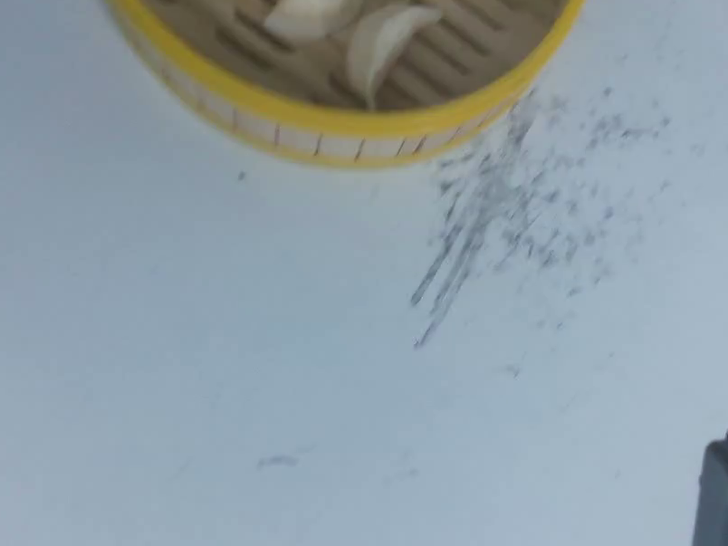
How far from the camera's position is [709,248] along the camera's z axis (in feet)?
1.366

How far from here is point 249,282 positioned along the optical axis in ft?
1.275

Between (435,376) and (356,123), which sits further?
(435,376)

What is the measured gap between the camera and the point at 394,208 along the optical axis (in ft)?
1.318

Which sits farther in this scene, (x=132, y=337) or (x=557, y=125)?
(x=557, y=125)

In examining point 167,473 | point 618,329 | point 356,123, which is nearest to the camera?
point 356,123

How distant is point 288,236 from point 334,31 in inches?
3.78

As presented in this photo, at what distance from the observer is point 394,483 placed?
0.381 metres

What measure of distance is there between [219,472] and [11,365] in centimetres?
10.1

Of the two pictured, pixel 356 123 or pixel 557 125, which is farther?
pixel 557 125

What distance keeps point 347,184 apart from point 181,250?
84 mm

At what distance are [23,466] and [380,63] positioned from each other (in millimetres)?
233

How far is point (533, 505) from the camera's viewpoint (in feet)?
1.266

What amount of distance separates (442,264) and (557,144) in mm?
88

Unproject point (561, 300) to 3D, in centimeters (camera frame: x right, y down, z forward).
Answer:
(9.9, 1.3, 40.4)

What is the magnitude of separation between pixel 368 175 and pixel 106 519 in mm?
196

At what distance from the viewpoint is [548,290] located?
1.325ft

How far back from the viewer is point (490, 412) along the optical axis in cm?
39.1

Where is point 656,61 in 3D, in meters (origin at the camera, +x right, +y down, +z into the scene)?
(0.155, -0.112, 0.430)

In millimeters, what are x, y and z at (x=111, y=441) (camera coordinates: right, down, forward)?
(-111, 75, 372)

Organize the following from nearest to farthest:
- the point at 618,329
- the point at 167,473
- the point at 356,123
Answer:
the point at 356,123
the point at 167,473
the point at 618,329

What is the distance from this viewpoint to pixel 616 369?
401 millimetres

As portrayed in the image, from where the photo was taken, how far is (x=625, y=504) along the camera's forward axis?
391mm
